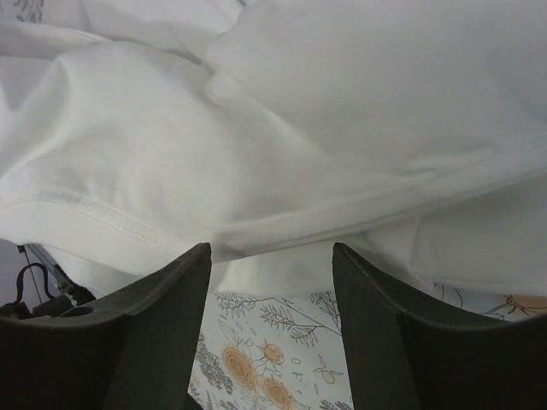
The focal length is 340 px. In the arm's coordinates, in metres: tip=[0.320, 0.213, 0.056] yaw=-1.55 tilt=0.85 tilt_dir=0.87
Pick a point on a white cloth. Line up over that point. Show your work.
White cloth: at (331, 120)
Going straight down, the gripper lands at: (273, 250)
Error right in the picture: about 0.019 m
Error up in the picture: about 0.057 m
Picture right, in the arm's axes = (cos(yaw), sin(yaw)) = (cos(-1.55), sin(-1.55)) = (0.021, -1.000)
Picture up, in the arm's axes = (-sin(yaw), cos(yaw)) = (1.000, 0.021)
Move = error right * picture right + error up * picture up = 0.019 * (0.021, -1.000) + 0.057 * (1.000, 0.021) = (0.057, -0.018) m
Target = tip + move = (0.320, 0.213) + (0.057, -0.018) = (0.377, 0.195) m
Length of the move = sqrt(0.057^2 + (-0.018)^2) = 0.060 m
Lined up before the move (within 0.02 m)? 0.060 >= 0.02, so no
